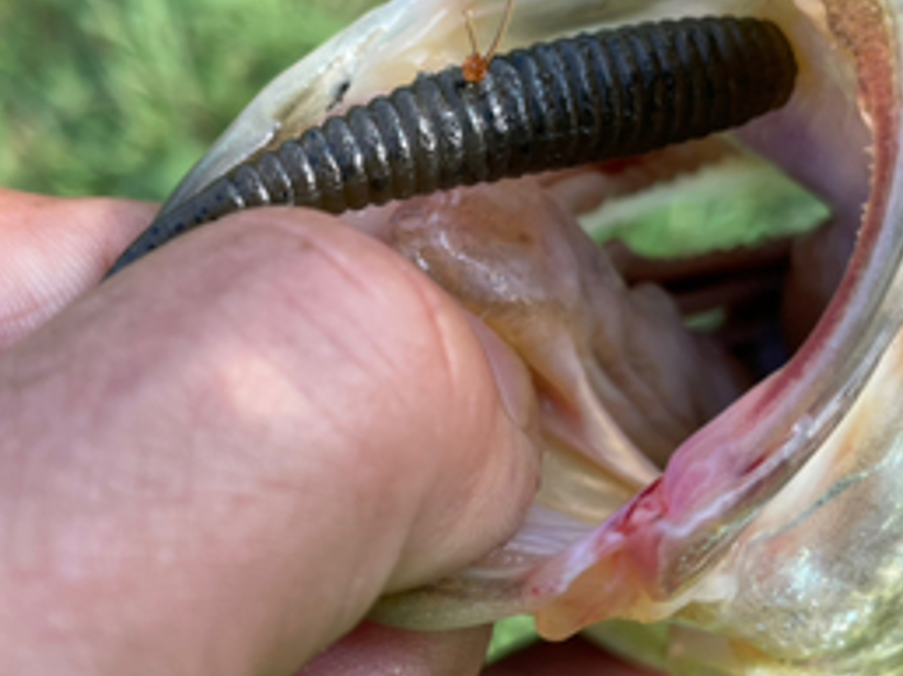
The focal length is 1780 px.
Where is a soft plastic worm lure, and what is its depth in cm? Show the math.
Pixel: (512, 124)
Opposite edges: (113, 271), (792, 54)
Span in pixels = sqrt((792 - 113)^2 + (271 - 54)^2) = 713 px
Actual span: about 5.5 cm
Distance = focal length * actual span / span in pixels = 1780 * 5.5 / 713 = 13.7 cm
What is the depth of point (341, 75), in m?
0.142
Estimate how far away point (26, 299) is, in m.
0.166
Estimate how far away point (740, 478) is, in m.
0.131
